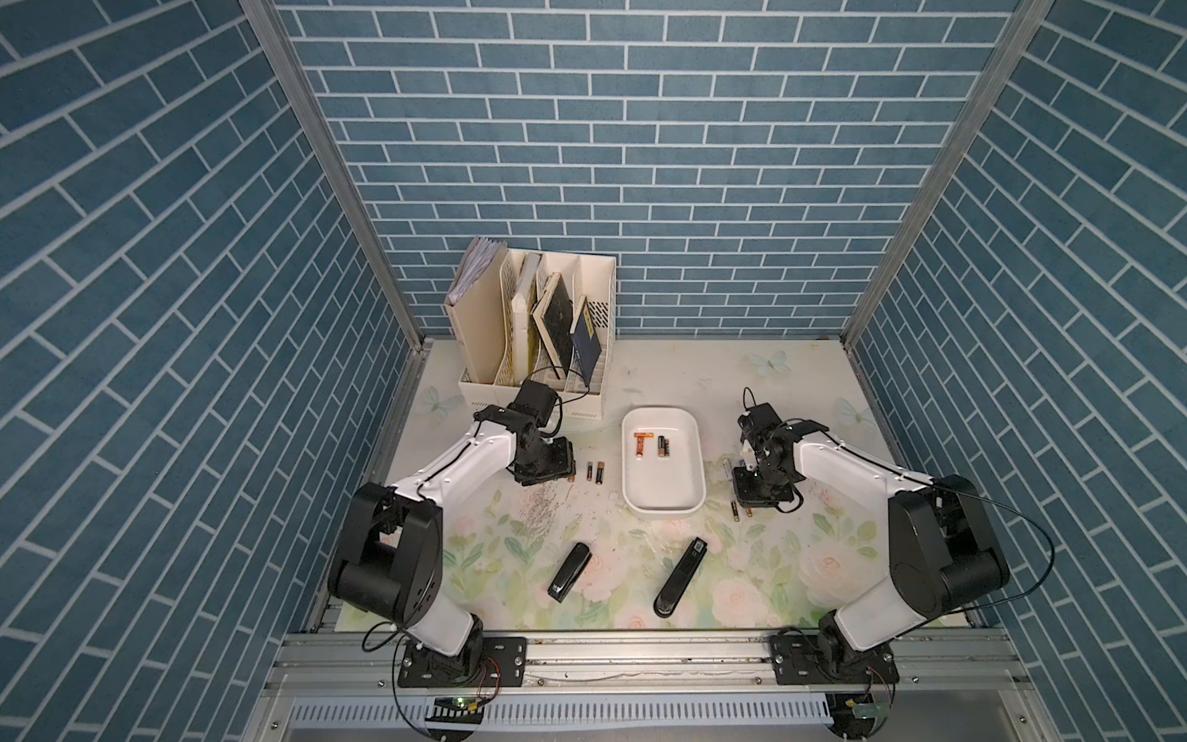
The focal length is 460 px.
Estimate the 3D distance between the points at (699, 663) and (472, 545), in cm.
46.3
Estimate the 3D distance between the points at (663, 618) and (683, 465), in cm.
30.5
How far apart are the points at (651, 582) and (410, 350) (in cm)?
89.2
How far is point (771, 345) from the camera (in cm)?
122.7
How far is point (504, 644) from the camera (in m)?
0.77
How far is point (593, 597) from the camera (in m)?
0.82
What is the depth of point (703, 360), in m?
1.20
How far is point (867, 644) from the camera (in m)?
0.62
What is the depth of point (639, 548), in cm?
88.1
